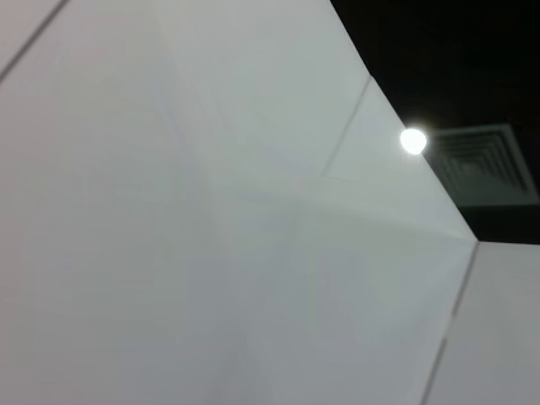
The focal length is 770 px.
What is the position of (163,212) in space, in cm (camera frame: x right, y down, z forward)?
(-10.7, 1.0, 79.1)

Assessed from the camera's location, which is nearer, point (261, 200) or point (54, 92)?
point (54, 92)

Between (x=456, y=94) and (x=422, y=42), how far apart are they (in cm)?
26.7

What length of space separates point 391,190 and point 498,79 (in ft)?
6.28

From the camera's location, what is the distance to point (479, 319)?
1.21 metres

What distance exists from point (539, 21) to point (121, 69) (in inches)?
84.91

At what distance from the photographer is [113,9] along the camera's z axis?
0.76 meters

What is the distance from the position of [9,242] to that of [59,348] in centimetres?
10.4

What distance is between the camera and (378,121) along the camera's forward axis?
112.6 cm

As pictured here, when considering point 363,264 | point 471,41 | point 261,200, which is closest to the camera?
point 261,200

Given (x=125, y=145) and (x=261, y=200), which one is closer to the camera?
(x=125, y=145)

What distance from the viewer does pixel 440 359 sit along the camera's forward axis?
3.859 ft

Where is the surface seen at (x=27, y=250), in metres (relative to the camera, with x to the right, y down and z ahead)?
(-0.205, 0.041, 0.671)

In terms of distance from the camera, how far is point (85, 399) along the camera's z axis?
70.7 cm

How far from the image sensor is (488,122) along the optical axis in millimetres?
3073

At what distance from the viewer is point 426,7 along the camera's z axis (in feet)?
9.11

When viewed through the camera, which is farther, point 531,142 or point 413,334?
point 531,142

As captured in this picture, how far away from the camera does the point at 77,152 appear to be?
0.72 metres

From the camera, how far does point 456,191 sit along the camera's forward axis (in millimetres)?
3499

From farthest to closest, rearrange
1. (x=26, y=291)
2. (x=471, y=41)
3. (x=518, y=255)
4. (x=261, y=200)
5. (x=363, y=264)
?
(x=471, y=41)
(x=518, y=255)
(x=363, y=264)
(x=261, y=200)
(x=26, y=291)

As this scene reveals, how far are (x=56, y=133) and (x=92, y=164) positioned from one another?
45 mm

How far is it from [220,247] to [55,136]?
0.23m

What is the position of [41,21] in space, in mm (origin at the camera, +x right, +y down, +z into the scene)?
(-197, -157, 698)
